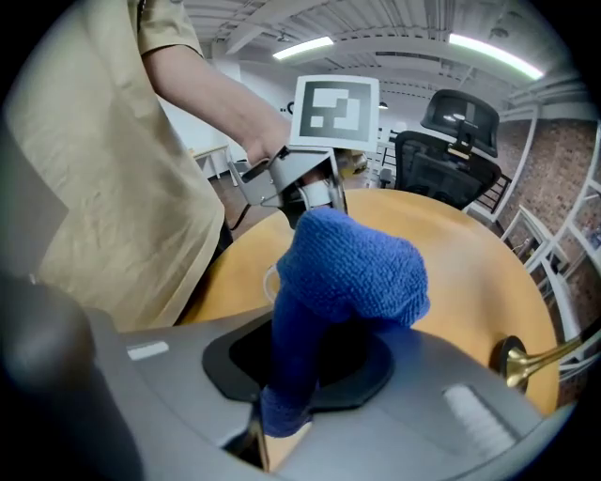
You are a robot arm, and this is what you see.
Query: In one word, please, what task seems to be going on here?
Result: Manipulation
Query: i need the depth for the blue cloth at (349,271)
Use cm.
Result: In this image, the depth of the blue cloth at (349,271) is roughly 6.1 cm.
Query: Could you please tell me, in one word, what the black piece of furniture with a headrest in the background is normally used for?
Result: Sitting
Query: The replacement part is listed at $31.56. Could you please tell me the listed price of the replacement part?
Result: It is $31.56.
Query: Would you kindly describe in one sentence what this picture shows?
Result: A fisheye view shows a gripper holding a blue cloth near a round wooden table, with a person in a beige top holding another device with a square black-and-white marker on it, in a room with a white ceiling and a brick wall.
